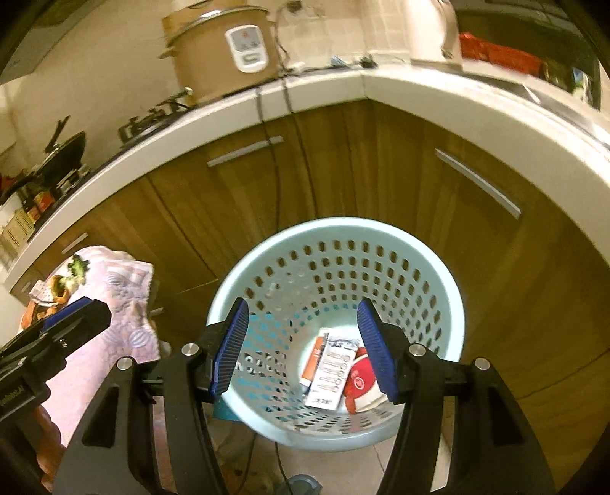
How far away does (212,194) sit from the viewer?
1.440ft

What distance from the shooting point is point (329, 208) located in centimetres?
53.8

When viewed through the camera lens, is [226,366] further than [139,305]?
No

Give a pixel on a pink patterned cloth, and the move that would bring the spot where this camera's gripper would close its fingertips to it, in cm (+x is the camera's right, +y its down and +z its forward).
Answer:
[114, 289], offset (-29.1, 2.9, 13.8)

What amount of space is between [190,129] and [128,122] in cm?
72.6

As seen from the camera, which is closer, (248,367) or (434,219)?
(248,367)

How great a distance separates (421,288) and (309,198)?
1.057 feet

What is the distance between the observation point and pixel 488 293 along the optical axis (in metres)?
0.241

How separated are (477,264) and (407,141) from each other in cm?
22.3

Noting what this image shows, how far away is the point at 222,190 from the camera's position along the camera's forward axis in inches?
17.33

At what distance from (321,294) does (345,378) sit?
0.487ft

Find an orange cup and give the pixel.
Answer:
[313, 360]

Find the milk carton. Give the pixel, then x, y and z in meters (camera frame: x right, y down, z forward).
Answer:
(331, 377), at (0.042, 0.206, 0.329)

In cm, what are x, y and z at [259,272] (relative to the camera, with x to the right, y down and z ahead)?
(-6.1, 3.4, 30.7)

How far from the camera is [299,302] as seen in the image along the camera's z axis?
38.3 centimetres

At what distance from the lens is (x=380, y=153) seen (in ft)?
1.467

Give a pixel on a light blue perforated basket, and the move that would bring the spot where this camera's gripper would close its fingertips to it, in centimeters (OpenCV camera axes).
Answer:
(336, 236), offset (4.1, -5.1, 18.9)

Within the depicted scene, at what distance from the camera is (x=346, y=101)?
0.360 meters

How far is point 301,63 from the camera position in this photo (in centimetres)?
54.5

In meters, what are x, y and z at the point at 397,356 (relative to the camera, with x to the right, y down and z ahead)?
(0.033, 0.039, 0.073)

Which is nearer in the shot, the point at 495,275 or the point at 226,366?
the point at 226,366
